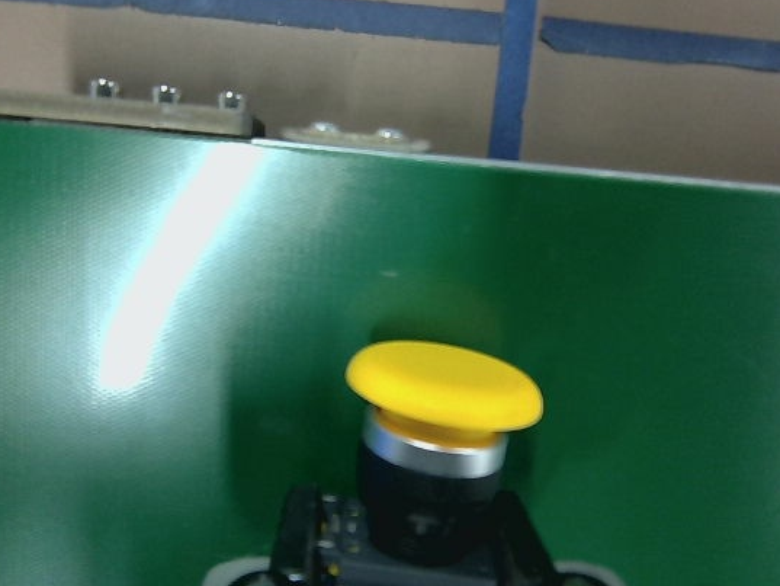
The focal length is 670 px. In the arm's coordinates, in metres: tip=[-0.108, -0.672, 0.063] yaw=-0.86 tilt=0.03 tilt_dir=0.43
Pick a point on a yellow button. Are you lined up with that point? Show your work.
Yellow button: pixel (461, 388)
Spot straight below the gripper: (411, 528)
Gap right in the picture ≈ 0.009 m
Gap up in the picture ≈ 0.038 m
Picture right, in the arm's axes = (cos(yaw), sin(yaw)) = (cos(-0.86), sin(-0.86)) = (0.652, -0.758)
Picture up, in the arm's axes = (-sin(yaw), cos(yaw)) = (0.758, 0.652)
Move = gap right * picture right + gap up * picture up = 0.009 * (0.652, -0.758) + 0.038 * (0.758, 0.652) = (0.035, 0.018) m
Goal = tip + move = (-0.108, -0.672) + (0.035, 0.018) = (-0.073, -0.654) m
Length of the move = sqrt(0.035^2 + 0.018^2) = 0.039 m
Lined up (within 0.02 m)? 0.039 >= 0.02, so no
